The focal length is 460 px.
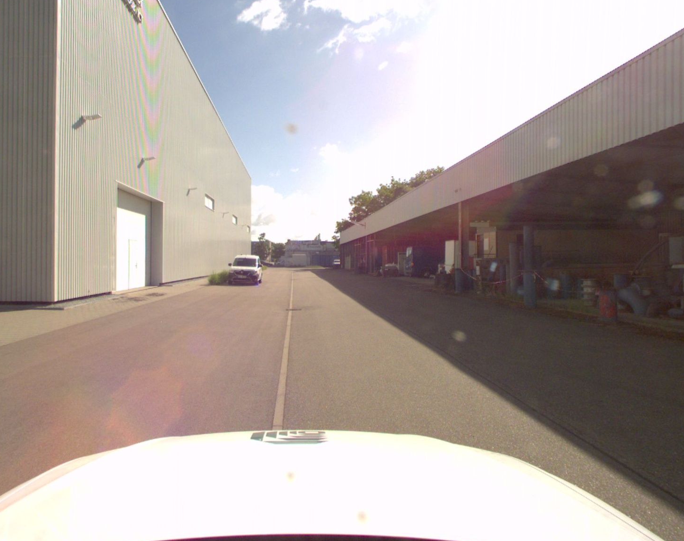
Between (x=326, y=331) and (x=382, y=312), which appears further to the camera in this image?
(x=382, y=312)

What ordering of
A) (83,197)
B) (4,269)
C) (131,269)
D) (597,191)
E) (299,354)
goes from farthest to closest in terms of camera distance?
(597,191), (131,269), (83,197), (4,269), (299,354)

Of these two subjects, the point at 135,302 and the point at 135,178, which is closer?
the point at 135,302

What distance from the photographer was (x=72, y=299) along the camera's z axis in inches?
527

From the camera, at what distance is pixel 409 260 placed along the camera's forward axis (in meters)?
34.4

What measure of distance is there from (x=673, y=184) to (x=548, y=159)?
11.6 meters

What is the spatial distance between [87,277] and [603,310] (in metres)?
14.6

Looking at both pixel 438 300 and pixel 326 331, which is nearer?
pixel 326 331

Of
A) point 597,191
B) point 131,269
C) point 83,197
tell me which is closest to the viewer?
point 83,197

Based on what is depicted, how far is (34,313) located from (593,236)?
22.7 meters

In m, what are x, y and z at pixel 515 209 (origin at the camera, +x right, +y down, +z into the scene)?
(12.15, -4.34, 34.69)

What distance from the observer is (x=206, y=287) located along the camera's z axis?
23.3 metres

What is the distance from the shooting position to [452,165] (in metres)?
21.8

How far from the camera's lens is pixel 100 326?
31.0ft

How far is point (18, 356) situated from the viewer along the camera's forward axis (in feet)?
20.7

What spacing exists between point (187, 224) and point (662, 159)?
23980mm

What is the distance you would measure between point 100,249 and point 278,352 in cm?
1098

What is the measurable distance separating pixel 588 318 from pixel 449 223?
110 ft

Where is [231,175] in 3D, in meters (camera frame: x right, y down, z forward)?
(-12.33, -10.28, 48.63)

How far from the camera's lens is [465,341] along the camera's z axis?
8466 mm

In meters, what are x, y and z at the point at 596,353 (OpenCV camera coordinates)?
(3.68, 1.21, 7.39)

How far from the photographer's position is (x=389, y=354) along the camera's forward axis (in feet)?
24.1

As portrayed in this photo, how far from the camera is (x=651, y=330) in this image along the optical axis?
9510mm
